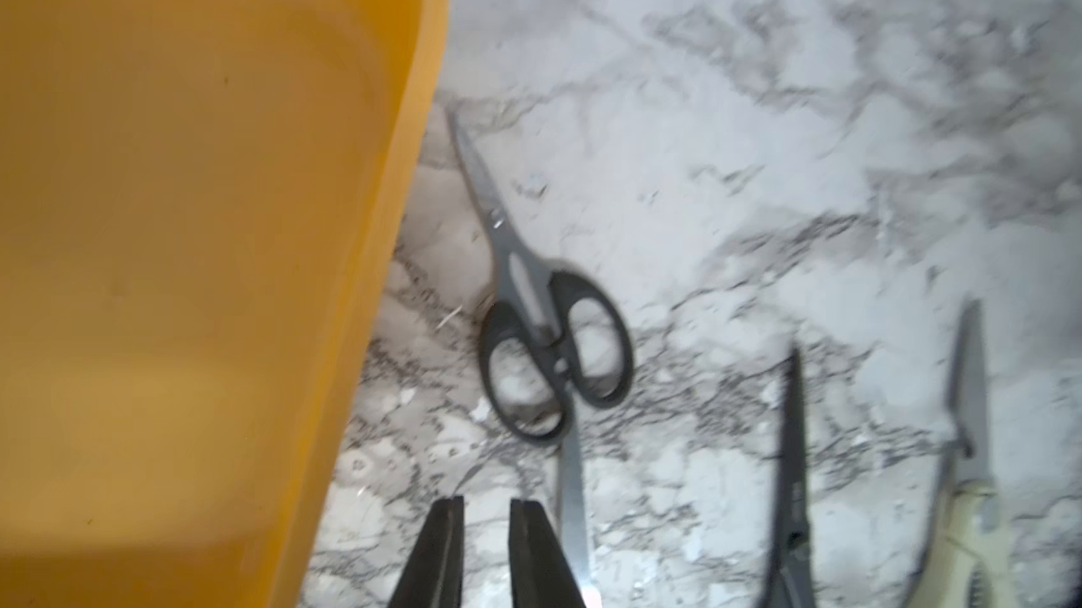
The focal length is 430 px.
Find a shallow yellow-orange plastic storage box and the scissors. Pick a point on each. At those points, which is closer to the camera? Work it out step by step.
Shallow yellow-orange plastic storage box: pixel (154, 64), depth ~ 13.4 cm
Scissors: pixel (557, 289), depth ~ 16.2 cm
Depths: 13.4 < 16.2
Closer to the camera: shallow yellow-orange plastic storage box
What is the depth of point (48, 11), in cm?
12.9
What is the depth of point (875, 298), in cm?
18.6
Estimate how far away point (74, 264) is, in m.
0.131
